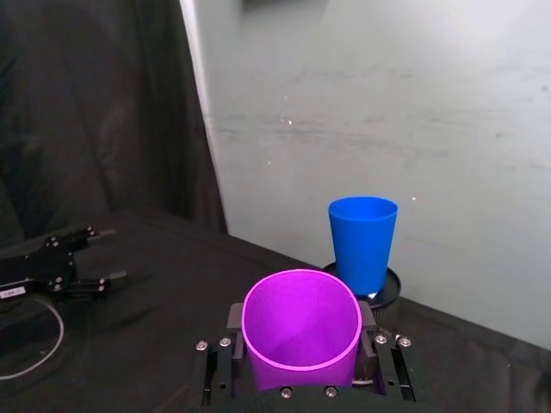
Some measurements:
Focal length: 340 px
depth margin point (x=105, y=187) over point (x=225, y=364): 74 cm
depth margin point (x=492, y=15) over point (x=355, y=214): 16 cm
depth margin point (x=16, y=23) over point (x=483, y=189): 10 cm
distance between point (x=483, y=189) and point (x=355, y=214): 38 cm
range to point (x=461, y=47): 55 cm
